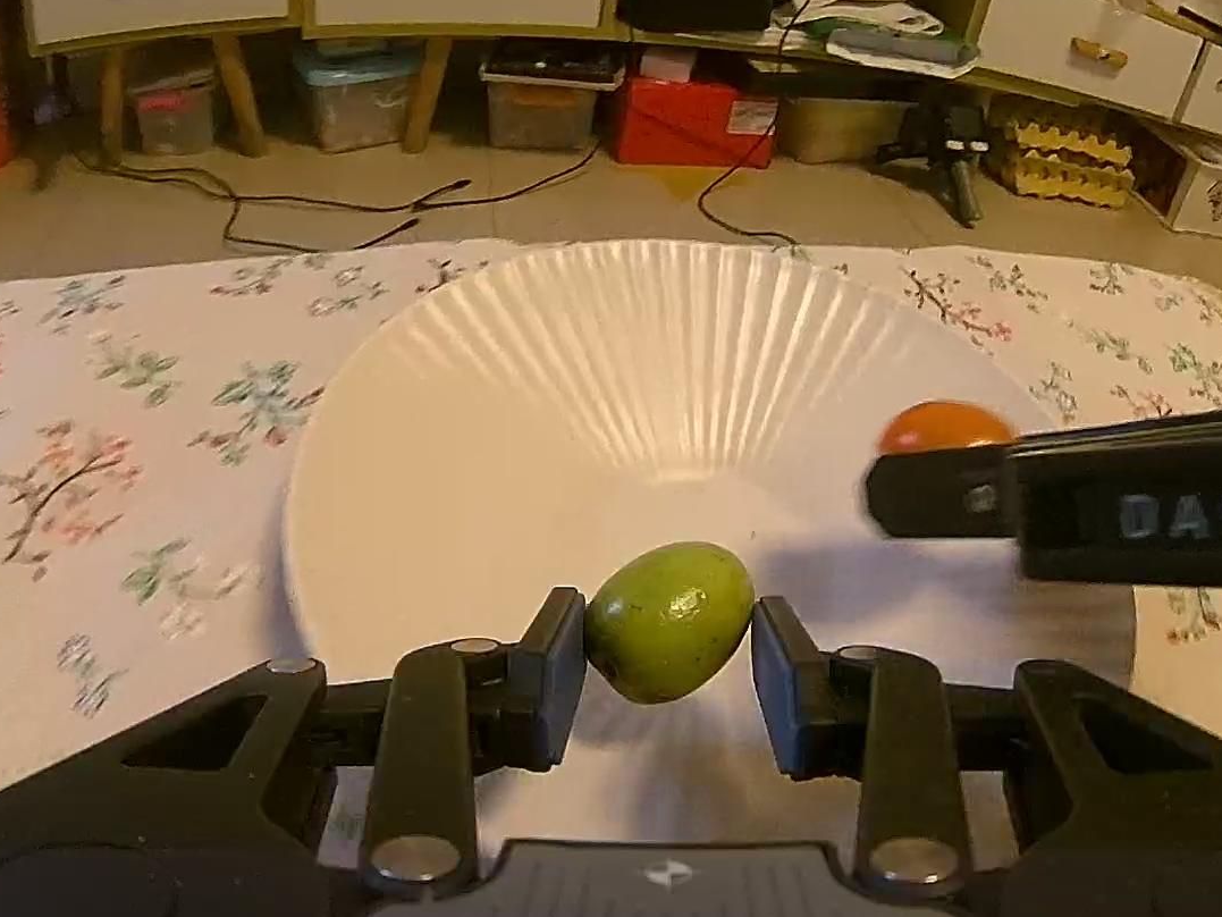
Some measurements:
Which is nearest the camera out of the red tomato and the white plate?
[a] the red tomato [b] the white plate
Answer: a
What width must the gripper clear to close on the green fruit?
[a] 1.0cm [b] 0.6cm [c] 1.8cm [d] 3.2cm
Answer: d
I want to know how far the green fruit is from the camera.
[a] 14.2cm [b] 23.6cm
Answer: a
